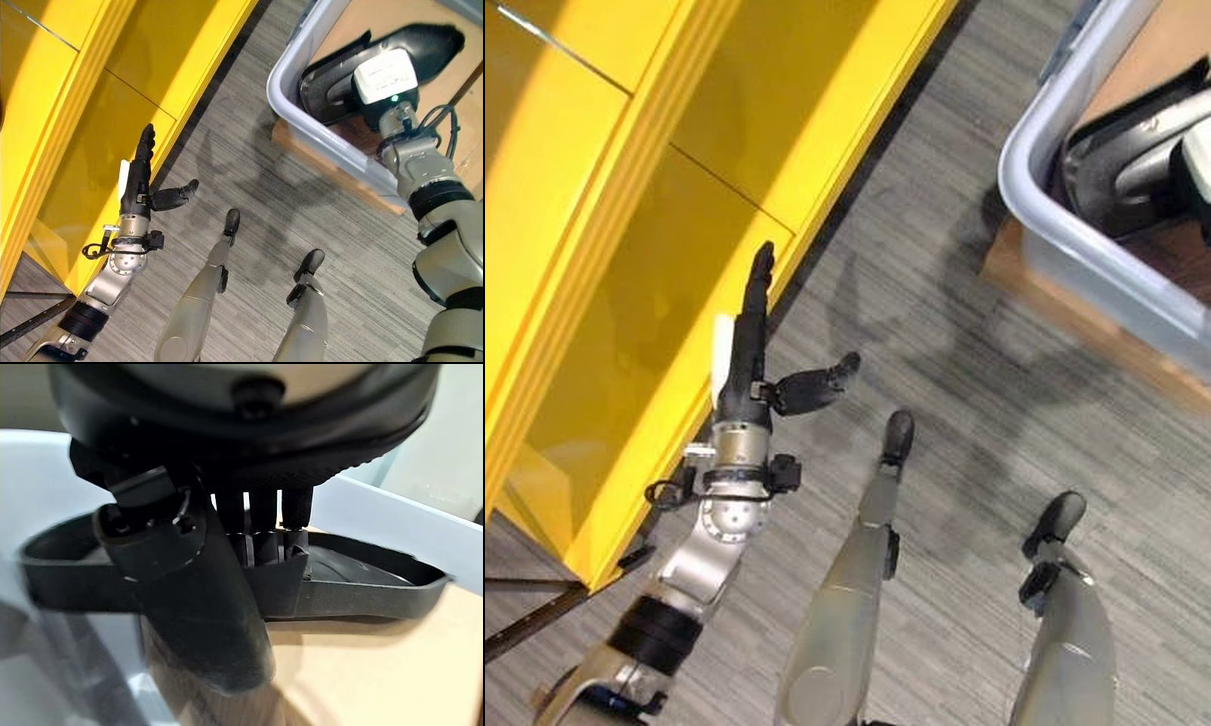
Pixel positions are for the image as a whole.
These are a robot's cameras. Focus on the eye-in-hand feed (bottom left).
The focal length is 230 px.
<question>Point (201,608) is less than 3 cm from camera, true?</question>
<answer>No.</answer>
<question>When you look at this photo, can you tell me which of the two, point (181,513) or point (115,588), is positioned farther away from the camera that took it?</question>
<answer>Point (115,588).</answer>
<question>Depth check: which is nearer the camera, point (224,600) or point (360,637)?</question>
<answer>Point (224,600).</answer>
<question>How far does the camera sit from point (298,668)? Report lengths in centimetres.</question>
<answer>10.8 cm.</answer>
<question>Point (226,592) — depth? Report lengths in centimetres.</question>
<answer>6.6 cm.</answer>
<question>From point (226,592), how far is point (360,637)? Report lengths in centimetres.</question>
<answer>10.3 cm.</answer>
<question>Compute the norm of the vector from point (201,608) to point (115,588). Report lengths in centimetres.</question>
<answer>6.4 cm.</answer>
